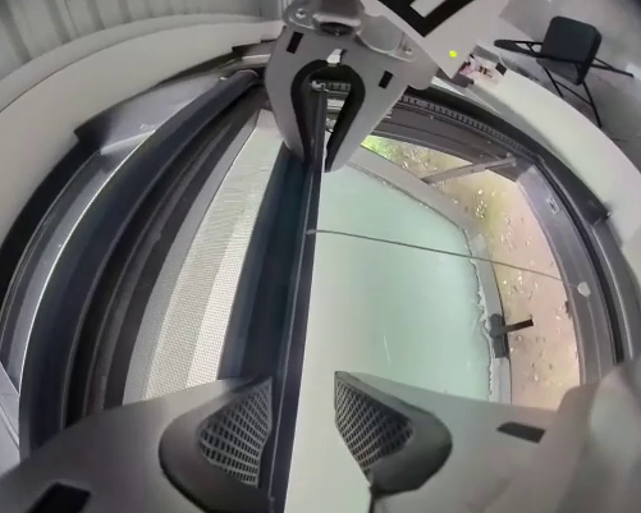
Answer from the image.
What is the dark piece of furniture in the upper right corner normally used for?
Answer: Sitting on
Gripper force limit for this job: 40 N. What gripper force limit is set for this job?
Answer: The gripper force limit is set to 40 N.
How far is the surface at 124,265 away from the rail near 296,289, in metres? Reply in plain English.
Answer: Approximately 0.132 metres.
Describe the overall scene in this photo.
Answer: A wide-angle view shows gripper jaws around a dark-framed window or door, with a thin dark strip running down the middle. Pale panels sit on both sides of the strip, and leaf-strewn ground is visible outside on the right. A dark chair stands in the upper right corner.
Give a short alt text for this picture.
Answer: Robot gripper working at a dark-framed window
